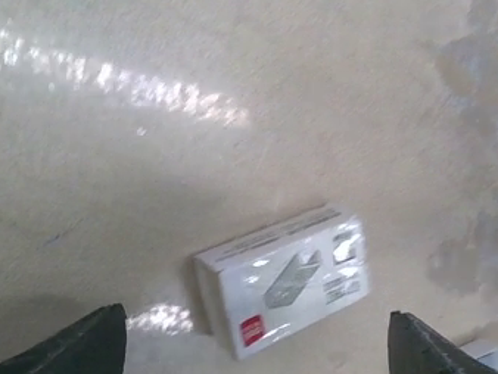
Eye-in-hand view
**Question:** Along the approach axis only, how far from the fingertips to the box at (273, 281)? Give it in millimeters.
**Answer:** 26 millimeters

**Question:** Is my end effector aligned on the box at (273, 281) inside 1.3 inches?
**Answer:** yes

